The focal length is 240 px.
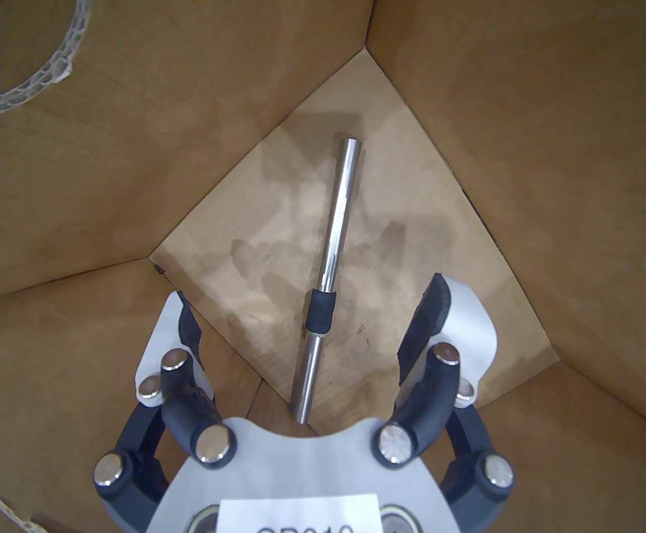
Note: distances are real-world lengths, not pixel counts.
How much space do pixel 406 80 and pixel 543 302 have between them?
6.86 inches

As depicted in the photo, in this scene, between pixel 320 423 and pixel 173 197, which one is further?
pixel 320 423

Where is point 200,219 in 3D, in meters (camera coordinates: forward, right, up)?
(0.187, -0.086, 0.040)

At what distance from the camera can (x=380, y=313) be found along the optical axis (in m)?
0.20

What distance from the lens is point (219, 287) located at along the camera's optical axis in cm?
20.1

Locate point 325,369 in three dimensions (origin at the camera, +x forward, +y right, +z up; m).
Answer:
(0.213, 0.011, -0.084)

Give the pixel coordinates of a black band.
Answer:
(321, 312)

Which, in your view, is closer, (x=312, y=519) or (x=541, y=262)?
(x=312, y=519)

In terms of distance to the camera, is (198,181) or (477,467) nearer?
(477,467)

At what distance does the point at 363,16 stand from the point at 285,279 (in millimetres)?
169

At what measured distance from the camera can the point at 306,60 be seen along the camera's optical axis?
0.391 ft

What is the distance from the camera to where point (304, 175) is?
0.562 feet

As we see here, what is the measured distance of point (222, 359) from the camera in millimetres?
200

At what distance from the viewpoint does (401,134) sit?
15.8 centimetres

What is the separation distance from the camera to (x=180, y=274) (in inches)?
7.94

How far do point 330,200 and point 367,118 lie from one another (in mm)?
60

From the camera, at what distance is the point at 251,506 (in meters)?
0.05

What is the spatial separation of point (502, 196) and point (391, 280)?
0.293 feet

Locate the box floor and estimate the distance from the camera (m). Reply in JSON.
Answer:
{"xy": [428, 211], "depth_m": 0.170}
